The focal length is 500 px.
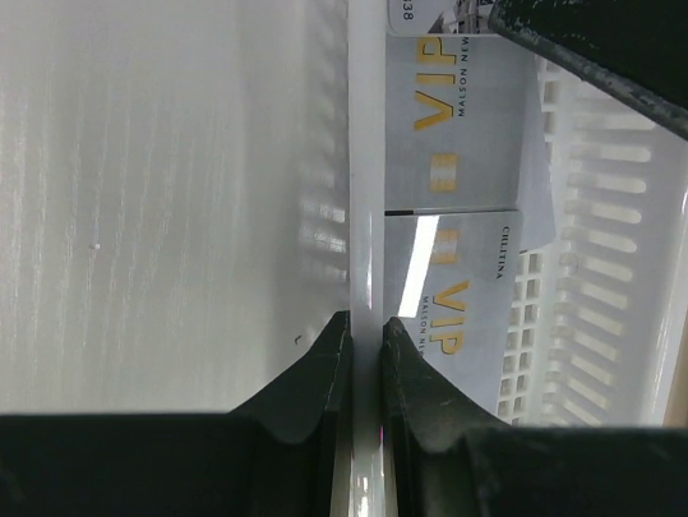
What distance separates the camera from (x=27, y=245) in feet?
0.413

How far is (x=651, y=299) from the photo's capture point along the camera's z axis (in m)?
0.169

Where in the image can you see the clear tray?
(612, 213)

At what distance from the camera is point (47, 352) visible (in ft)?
0.438

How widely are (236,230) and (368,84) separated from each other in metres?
0.054

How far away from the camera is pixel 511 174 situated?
0.519ft

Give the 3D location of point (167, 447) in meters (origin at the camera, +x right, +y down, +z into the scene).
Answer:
(-0.012, 0.012, 0.033)

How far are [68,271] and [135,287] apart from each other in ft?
0.055

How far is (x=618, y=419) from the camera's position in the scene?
179 mm

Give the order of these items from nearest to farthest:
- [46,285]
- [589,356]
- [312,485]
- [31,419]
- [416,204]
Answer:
[31,419] < [312,485] < [46,285] < [416,204] < [589,356]

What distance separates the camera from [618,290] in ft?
0.572

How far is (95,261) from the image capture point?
0.132 meters

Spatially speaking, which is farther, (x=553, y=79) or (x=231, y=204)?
(x=553, y=79)

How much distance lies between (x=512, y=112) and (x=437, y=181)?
1.26 inches

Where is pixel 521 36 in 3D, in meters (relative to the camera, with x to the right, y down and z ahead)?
(0.043, -0.054, 0.120)

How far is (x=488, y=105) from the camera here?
0.150 metres

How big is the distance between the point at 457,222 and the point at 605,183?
0.193ft

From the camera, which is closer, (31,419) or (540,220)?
(31,419)
